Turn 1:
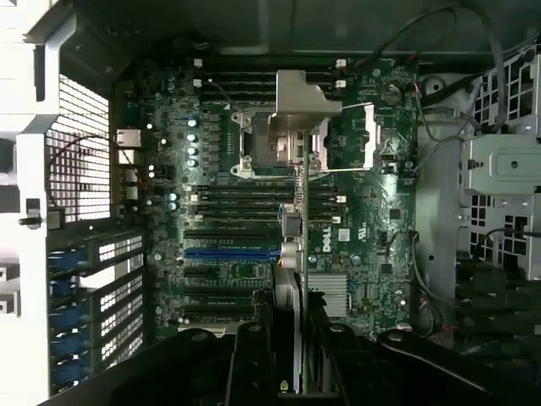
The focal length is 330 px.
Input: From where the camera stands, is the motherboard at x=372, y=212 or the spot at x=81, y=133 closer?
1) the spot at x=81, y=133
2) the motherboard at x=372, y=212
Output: 1
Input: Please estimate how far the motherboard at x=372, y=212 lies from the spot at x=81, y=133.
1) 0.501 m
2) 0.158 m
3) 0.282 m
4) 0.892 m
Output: 3
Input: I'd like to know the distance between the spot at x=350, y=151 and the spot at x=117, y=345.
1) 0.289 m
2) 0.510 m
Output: 1
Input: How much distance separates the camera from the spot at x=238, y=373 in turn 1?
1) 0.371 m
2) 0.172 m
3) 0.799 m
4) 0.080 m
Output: 4
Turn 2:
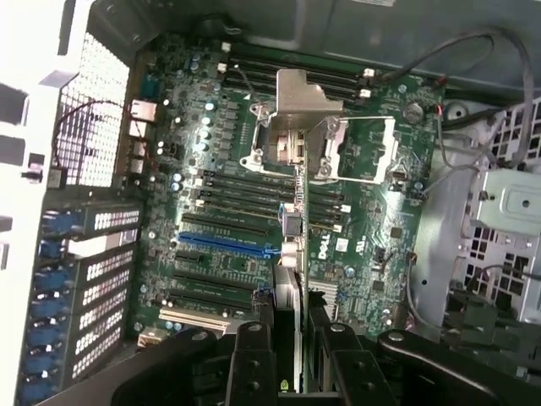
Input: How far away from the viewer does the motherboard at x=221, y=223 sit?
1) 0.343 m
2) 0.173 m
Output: 1
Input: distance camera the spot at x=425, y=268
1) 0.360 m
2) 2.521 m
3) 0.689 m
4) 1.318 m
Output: 1
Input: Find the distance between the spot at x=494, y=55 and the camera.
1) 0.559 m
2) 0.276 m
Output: 2
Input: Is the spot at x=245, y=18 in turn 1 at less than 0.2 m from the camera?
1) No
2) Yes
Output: 1
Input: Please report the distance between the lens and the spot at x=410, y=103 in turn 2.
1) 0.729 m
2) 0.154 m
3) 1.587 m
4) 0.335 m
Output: 4
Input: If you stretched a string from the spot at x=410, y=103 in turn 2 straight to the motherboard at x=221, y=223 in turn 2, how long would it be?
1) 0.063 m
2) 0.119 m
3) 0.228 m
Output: 3
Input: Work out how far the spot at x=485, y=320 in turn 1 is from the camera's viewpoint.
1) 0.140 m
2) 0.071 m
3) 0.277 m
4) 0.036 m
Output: 3
